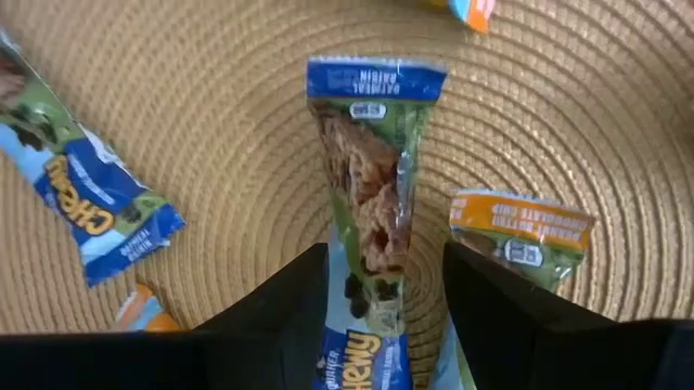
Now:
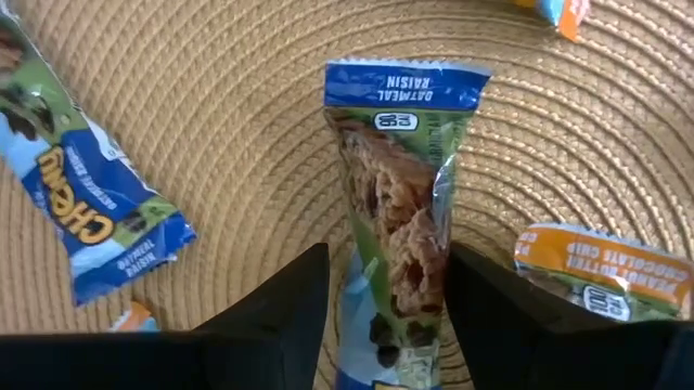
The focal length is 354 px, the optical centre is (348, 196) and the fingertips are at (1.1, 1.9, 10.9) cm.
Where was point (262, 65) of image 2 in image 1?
[229, 71]
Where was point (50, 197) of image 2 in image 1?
[59, 198]
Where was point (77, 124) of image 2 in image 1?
[76, 134]
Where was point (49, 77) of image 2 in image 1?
[49, 97]
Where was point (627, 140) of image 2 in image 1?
[541, 114]
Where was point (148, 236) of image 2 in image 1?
[143, 226]
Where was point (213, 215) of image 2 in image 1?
[198, 204]
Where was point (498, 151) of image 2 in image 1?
[433, 131]
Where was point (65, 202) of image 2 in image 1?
[71, 200]
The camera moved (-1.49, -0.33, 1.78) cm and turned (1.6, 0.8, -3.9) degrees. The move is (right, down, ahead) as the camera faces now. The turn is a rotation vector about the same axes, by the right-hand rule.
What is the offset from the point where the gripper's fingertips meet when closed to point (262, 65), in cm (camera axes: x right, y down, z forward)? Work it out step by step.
In image 1: (229, 71)
Lens distortion: small
Corrected for the turn = (229, 71) rotated by (-1.6, -0.8, 3.9) degrees = (233, 74)
Disparity in x = 233 - 262 = -29 px
Pixels from centre = 233 - 348 = -115 px
Depth = (focal length · move right - pixels from centre · move ahead) / disparity = (354 · (-1.49) - (-115) · 1.78) / (-29) = (-527.46 - (-204.7)) / (-29) = -322.76 / (-29) = 11.1 cm
Right of the camera = (x - centre x) · depth / focal length = (262 - 348) · 11.1 / 354 = -2.7 cm
Down from the camera = (y - centre y) · depth / focal length = (65 - 196) · 11.1 / 354 = -4.1 cm
From the fingertips = (right, down, depth) - fingertips = (-2.7, -4.1, 11.1) - (1.1, 1.9, 10.9) = (-3.8, -6.0, 0.2) cm
Between the fingers? no
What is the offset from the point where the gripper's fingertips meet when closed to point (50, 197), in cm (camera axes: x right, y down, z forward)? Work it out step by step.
In image 1: (59, 198)
Lens distortion: small
Corrected for the turn = (59, 198) rotated by (-1.6, -0.8, 3.9) degrees = (51, 188)
Disparity in y = 188 - 197 = -9 px, too small to triangulate
Depth ≈ 11.3 cm
Right of the camera ≈ -9.7 cm
Down from the camera ≈ 0.0 cm
From the fingertips = (right, down, depth) - fingertips = (-9.7, 0.0, 11.3) - (1.1, 1.9, 10.9) = (-10.8, -1.9, 0.4) cm
Between the fingers? no
